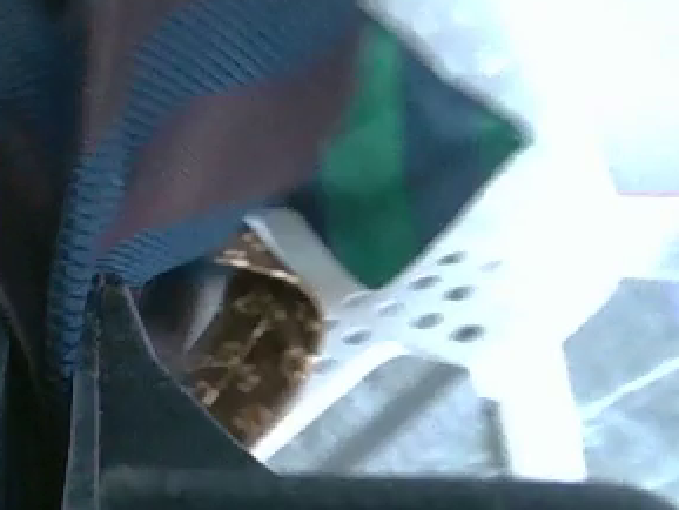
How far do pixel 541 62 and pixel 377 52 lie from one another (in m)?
0.044

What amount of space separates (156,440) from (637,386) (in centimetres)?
39.6

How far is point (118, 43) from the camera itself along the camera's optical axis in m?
0.125

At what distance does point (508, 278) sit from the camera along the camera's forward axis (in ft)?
1.044

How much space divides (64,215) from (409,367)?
27.7cm

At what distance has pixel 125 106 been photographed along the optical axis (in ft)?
0.415

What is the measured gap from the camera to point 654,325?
0.459 metres

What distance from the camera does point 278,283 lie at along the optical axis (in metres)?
0.298

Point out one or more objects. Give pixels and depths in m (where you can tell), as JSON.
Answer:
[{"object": "white basket", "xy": [471, 290], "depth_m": 0.320}, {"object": "green plaid tie", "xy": [398, 160]}]

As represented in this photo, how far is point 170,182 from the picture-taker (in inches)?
5.40

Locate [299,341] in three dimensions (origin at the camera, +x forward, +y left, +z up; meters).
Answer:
(0.297, 0.013, -0.024)

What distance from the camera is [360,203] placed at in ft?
1.022

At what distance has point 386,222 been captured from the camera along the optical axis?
313mm

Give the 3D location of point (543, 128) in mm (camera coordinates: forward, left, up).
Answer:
(304, -55, 36)
